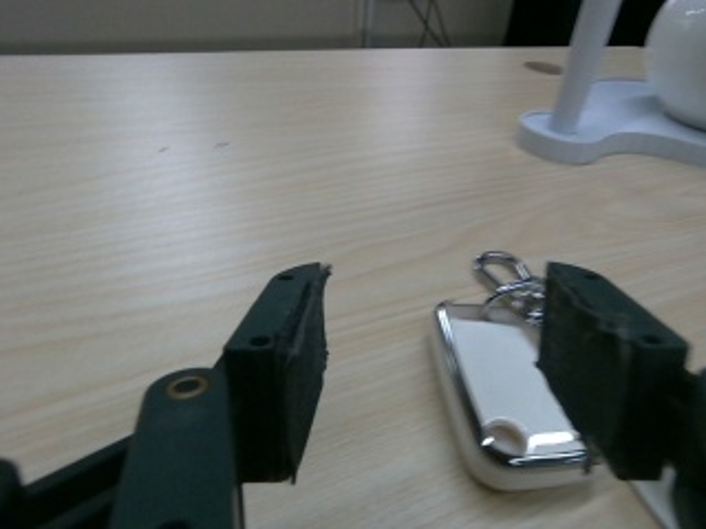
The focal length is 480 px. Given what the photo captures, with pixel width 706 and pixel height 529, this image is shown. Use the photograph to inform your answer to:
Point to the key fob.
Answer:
(497,391)

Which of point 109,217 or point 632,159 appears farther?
point 632,159

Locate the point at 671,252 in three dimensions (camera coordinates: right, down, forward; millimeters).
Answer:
(189, -7, 267)

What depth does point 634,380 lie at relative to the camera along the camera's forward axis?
6.7 centimetres

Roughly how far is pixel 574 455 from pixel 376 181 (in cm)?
21.6

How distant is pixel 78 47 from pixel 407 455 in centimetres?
171.8

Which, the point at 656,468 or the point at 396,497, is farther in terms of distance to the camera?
the point at 396,497

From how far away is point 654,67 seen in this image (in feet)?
1.264

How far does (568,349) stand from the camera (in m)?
0.085

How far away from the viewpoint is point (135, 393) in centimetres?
18.8

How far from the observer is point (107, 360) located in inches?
7.89

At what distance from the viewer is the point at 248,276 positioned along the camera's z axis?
0.241m

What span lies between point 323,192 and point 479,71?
329mm

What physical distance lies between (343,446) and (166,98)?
362mm

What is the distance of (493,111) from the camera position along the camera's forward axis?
17.00 inches

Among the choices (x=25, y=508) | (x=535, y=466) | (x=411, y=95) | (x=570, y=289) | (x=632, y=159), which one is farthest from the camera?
(x=411, y=95)

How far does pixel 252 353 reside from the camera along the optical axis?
7.1 centimetres

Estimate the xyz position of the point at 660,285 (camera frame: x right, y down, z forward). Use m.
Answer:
(0.165, 0.011, 0.241)
